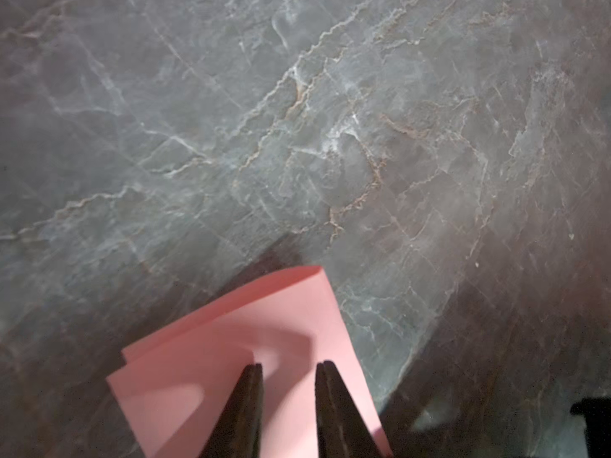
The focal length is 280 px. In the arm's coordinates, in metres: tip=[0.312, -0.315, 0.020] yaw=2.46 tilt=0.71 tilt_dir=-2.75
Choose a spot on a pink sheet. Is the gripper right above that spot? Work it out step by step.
Pink sheet: pixel (277, 325)
Where the gripper would land: (288, 373)
Error right in the image ≈ -0.005 m
Error up in the image ≈ 0.015 m
Image right, in the arm's axes = (cos(yaw), sin(yaw)) = (cos(2.46), sin(2.46)) = (-0.777, 0.630)
Image up, in the arm's axes = (-sin(yaw), cos(yaw)) = (-0.630, -0.777)
Move = error right × image right + error up × image up = -0.005 × (-0.777, 0.630) + 0.015 × (-0.630, -0.777) = (-0.006, -0.015) m
Target = tip + move = (0.312, -0.315) + (-0.006, -0.015) = (0.306, -0.330) m
Length of the move = √((-0.006)² + (-0.015)²) = 0.016 m
Lined up (within 0.02 m)? 0.016 < 0.02, so yes
